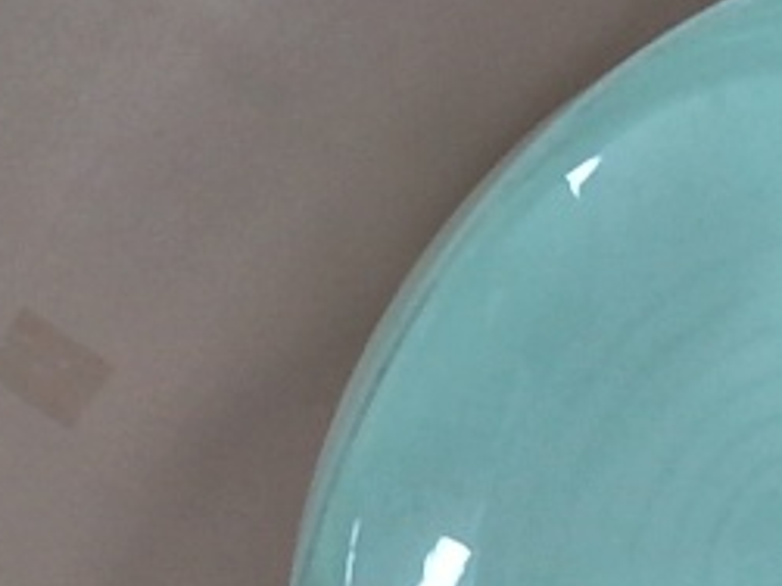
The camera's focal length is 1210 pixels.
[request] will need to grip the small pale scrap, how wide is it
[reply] 2.8 cm
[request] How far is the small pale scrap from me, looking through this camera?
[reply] 32.7 cm
